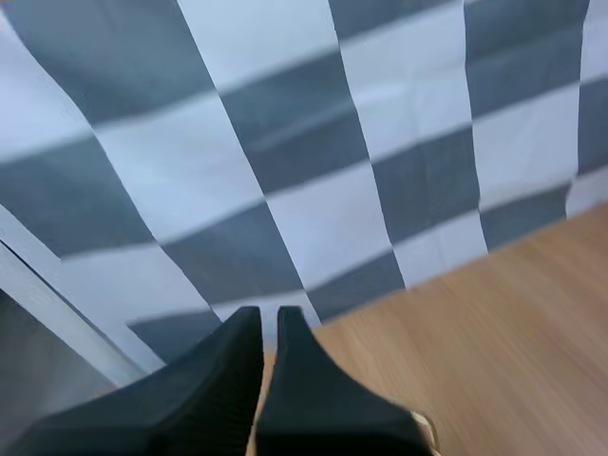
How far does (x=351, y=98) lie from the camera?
0.478 m

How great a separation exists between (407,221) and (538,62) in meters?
0.278

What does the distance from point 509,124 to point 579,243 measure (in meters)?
0.238

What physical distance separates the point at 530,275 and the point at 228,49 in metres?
0.541

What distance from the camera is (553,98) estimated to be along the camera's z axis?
0.516m

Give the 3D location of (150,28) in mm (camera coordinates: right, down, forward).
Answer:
(-173, -215, 395)

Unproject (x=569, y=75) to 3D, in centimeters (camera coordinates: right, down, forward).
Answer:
(35.5, -20.9, 50.2)

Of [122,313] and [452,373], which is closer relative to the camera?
[452,373]

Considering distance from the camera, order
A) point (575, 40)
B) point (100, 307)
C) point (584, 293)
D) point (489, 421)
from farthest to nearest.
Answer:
point (100, 307) → point (584, 293) → point (575, 40) → point (489, 421)

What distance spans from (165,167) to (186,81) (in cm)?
11.0

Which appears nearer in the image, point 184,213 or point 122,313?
point 184,213

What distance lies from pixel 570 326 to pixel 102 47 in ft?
2.202

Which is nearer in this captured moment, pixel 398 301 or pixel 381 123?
pixel 381 123

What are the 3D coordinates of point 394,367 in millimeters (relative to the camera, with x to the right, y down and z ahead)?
(119, 199, 523)

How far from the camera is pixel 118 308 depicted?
1.883ft

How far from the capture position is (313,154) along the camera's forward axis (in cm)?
50.0

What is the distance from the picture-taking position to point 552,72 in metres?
0.498

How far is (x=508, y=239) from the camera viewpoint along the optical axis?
0.632 meters

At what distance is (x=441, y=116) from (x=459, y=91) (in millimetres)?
38

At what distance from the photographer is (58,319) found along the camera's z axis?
0.556m

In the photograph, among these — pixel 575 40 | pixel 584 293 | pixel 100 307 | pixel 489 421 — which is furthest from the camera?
pixel 100 307

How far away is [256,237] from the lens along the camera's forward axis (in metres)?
0.538

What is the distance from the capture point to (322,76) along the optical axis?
0.457 meters
